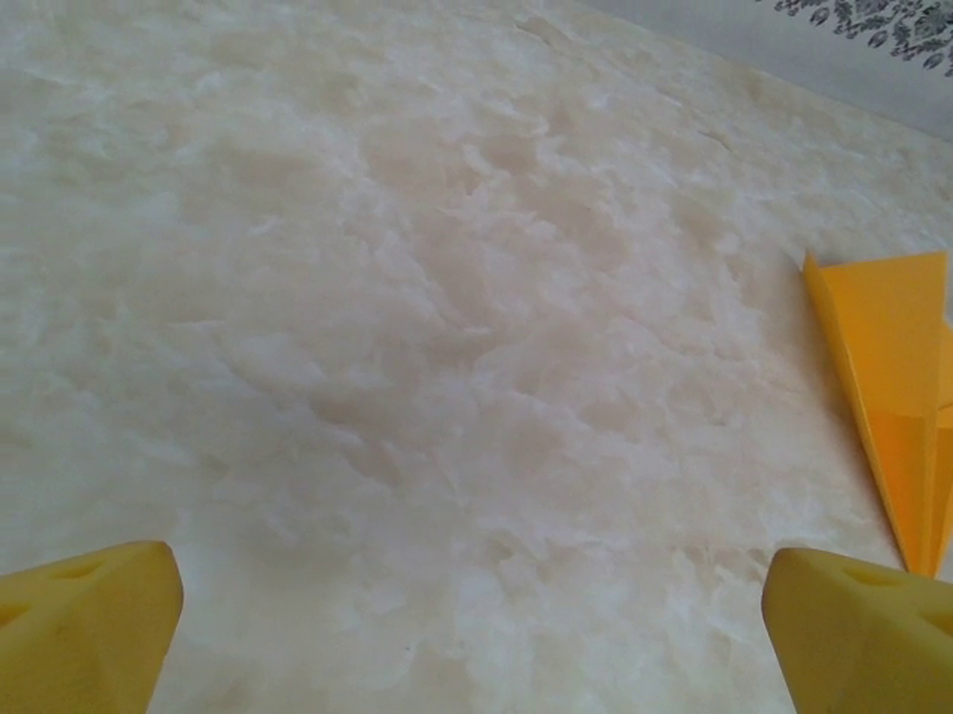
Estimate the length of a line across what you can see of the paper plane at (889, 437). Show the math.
Actual size ≈ 16.1 cm
Edges: (875, 261), (898, 544)
Apparent size = sqrt((898 - 875)^2 + (544 - 261)^2) = 284 px
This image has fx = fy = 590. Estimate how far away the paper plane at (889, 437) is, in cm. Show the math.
Depth = focal length * actual size / apparent size = 590 * 16.1 / 284 = 33.4 cm
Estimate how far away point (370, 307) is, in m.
0.29
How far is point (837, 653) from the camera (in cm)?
7.8
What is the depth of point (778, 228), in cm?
40.6
